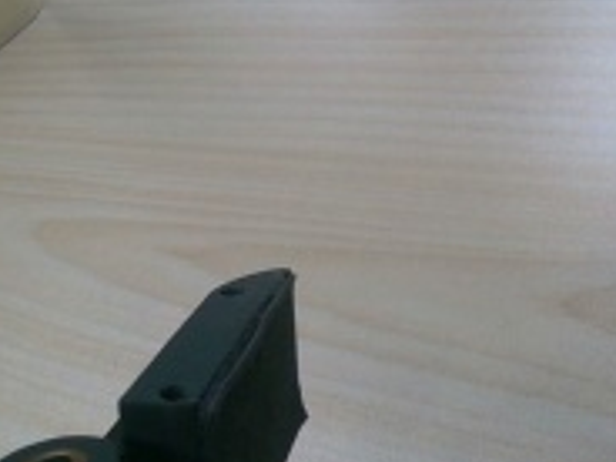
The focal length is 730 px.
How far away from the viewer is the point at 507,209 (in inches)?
6.44

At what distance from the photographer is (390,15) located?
241 mm

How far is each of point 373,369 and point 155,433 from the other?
8.1 centimetres

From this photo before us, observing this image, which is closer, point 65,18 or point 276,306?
point 276,306

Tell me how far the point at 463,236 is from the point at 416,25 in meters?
0.096

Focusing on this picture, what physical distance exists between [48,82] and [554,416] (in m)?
0.221

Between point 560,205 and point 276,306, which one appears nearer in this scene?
point 276,306

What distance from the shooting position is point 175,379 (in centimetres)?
7.3

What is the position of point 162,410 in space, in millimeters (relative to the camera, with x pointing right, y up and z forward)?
(-13, -16, 69)

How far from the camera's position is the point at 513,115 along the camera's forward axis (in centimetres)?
18.6

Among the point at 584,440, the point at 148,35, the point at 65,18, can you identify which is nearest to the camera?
the point at 584,440

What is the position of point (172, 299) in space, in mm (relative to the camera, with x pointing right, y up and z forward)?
(-31, -16, 178)

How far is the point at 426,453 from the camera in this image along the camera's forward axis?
5.03 inches

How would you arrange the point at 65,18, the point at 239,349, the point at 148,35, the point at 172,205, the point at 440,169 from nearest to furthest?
1. the point at 239,349
2. the point at 440,169
3. the point at 172,205
4. the point at 148,35
5. the point at 65,18

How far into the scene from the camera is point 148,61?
0.876 ft

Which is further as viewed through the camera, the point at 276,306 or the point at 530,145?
the point at 530,145

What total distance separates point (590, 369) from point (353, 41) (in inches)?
5.61

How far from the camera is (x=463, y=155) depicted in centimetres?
18.1

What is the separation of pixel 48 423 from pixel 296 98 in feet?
0.369

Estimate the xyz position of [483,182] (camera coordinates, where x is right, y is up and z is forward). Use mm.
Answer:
(43, 12, 172)

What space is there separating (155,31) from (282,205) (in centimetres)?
12.4

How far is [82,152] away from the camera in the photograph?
23.7 centimetres

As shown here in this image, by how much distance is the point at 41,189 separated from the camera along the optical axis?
0.230 m
